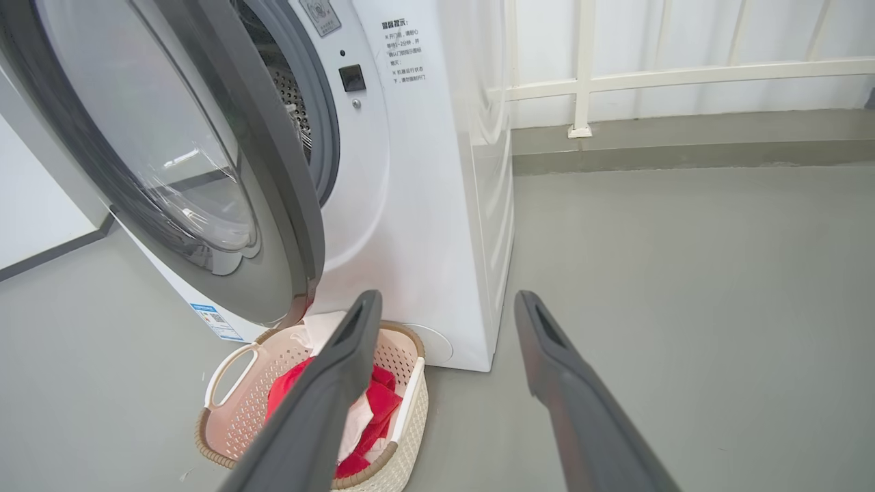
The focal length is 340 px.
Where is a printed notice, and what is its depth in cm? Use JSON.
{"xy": [399, 33], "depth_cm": 27.6}
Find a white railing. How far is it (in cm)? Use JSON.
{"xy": [588, 84], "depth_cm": 104.1}
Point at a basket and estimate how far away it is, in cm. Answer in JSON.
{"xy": [232, 417], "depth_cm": 47.2}
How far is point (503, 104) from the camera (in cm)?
59.0
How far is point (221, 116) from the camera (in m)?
0.202
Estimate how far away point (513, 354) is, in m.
0.582
